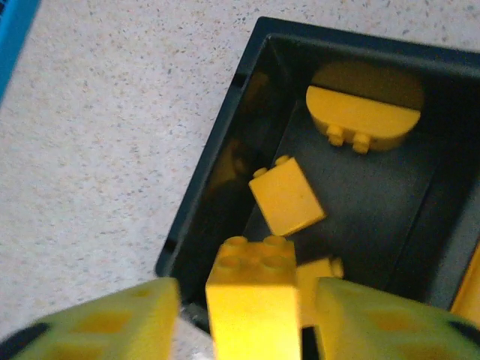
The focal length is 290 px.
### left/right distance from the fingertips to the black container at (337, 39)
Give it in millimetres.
From here, 42 mm right.

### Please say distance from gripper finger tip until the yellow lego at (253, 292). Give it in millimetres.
3 mm in a straight line.

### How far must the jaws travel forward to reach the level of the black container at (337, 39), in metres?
0.078 m.

